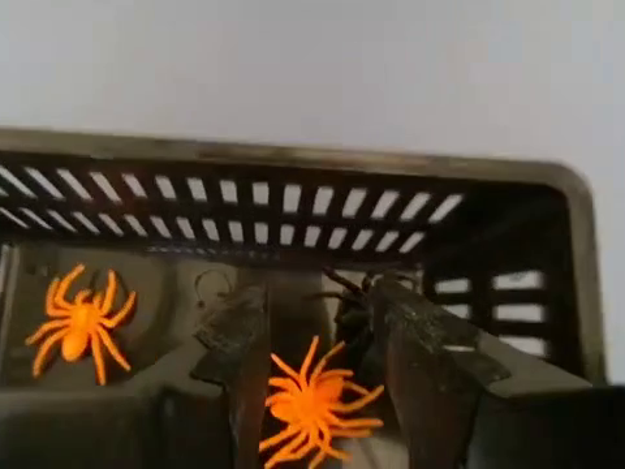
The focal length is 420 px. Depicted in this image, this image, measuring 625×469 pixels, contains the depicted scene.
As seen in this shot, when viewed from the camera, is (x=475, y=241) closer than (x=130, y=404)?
No

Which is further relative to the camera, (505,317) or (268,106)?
(268,106)

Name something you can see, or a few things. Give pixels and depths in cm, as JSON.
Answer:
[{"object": "orange plastic spider", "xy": [311, 400], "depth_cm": 11.6}]

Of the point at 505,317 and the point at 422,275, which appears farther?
the point at 422,275

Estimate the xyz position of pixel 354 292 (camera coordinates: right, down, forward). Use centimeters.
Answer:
(1.2, 1.7, 12.5)

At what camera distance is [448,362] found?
0.071 metres

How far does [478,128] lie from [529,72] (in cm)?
2.8

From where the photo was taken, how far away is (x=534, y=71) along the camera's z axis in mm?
148

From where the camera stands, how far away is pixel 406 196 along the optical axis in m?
0.088

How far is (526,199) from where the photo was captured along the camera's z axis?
8.6 centimetres

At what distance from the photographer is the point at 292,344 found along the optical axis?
0.398ft

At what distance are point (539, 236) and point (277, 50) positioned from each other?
10.0 centimetres

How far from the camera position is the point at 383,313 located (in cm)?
9.8

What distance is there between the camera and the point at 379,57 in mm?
144

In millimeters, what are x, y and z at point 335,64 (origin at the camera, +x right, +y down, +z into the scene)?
(7, -56, 142)

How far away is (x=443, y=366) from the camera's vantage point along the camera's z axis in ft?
0.239

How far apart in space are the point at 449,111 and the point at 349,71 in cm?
3.5

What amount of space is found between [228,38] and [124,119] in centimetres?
4.4
